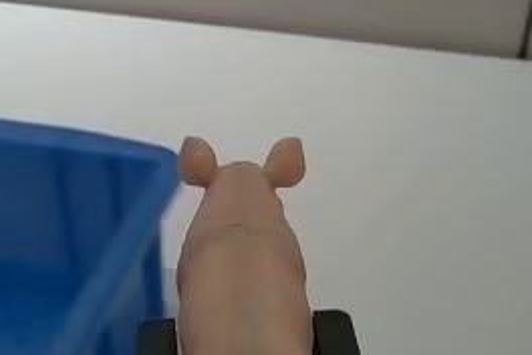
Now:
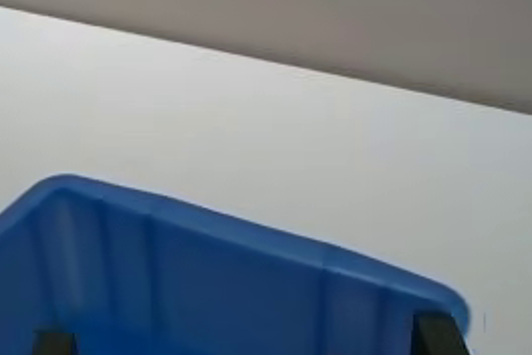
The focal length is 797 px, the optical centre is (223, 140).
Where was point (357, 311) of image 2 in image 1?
[95, 186]
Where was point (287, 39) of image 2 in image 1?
out of view
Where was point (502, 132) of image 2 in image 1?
[252, 49]
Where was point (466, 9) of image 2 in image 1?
out of view
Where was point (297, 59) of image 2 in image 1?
[67, 4]
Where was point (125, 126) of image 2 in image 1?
out of view
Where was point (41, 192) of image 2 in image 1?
out of view
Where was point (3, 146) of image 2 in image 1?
out of view
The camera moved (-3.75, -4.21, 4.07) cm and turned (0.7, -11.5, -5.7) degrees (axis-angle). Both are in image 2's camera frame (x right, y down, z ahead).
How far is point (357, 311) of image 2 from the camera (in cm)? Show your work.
Match in image 1: (95, 186)
Lens distortion: small
With the camera's turn undone = (95, 186) rotated by (-0.7, 11.5, 5.7) degrees = (251, 190)
Disparity in y = 190 - 311 = -121 px
Pixels from centre = 190 - 140 = 50 px
Depth = (focal length × move down - pixels from centre × move ahead) / disparity = (797 × (-4.21) - 50 × 4.07) / (-121) = (-3355.37 - 203.5) / (-121) = -3558.87 / (-121) = 29.4 cm
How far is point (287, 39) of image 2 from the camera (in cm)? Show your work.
Match in image 1: out of view, so can't triangulate
Depth ≈ 56.4 cm
